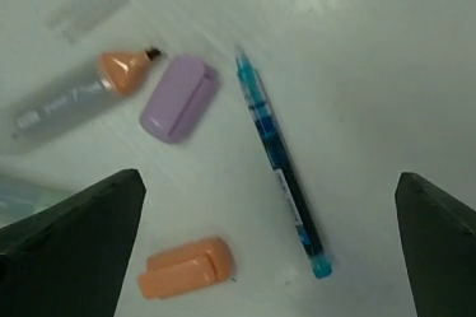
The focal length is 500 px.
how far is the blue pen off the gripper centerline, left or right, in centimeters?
right by 0.3
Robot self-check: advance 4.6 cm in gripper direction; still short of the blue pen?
yes
